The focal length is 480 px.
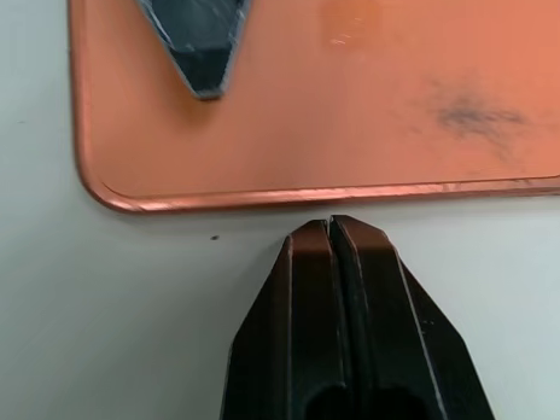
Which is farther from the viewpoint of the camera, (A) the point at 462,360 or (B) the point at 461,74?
(B) the point at 461,74

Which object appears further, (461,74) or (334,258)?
(461,74)

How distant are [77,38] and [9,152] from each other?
0.085ft

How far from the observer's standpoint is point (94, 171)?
9.3 cm

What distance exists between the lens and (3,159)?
0.094 meters

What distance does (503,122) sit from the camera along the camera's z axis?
0.106 metres

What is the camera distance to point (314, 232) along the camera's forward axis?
0.268 feet

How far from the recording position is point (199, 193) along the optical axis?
0.311ft

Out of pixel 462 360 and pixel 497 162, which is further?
pixel 497 162

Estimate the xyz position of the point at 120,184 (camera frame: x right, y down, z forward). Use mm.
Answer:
(-31, -5, 93)

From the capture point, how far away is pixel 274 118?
0.094 m

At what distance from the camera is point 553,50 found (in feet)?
0.356

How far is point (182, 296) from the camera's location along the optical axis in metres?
0.097

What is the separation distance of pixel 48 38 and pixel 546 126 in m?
0.109

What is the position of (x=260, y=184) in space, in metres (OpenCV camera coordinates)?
(-0.004, -0.005, 0.094)

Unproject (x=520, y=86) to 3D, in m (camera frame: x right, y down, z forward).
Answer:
(0.056, -0.029, 0.107)

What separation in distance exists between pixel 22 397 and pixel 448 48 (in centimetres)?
11.3

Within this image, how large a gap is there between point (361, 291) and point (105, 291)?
0.055 meters

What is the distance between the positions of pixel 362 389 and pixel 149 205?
56 mm

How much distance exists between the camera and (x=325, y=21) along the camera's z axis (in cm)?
9.8

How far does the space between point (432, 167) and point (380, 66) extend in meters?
0.024
